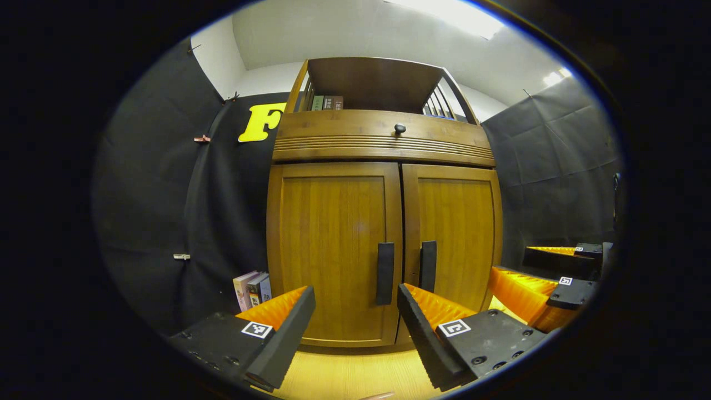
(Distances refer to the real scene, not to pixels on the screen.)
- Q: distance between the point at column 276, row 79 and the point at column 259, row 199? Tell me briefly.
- Just about 1067mm.
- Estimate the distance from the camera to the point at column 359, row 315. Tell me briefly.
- Around 290mm.
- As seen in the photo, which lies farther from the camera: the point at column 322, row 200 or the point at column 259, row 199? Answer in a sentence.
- That's the point at column 259, row 199.
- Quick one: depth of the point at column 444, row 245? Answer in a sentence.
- I'd say 323mm.
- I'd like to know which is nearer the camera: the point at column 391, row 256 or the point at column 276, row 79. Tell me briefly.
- Looks like the point at column 391, row 256.
